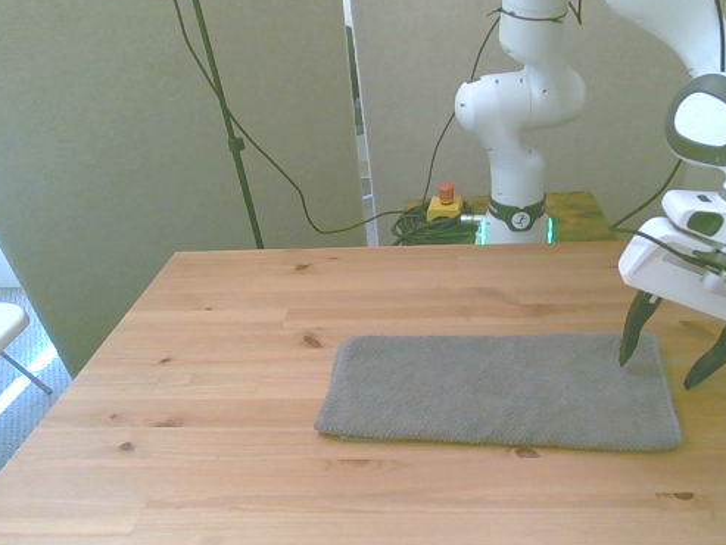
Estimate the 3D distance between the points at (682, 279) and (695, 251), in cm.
3.3
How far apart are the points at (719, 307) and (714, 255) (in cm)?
6.1
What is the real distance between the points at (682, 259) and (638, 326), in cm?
8.9
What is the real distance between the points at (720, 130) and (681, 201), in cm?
7.4
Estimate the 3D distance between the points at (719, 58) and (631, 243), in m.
0.265
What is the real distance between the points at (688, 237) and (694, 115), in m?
0.123
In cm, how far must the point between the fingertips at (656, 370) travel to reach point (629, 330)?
6.7
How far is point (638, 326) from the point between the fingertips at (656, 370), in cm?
7.1
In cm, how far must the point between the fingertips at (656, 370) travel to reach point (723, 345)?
7.8
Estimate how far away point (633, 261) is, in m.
0.595
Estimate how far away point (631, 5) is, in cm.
67.1
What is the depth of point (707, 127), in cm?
56.2
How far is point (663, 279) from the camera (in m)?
0.602
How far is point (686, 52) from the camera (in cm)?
70.0
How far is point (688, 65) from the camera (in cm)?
70.6
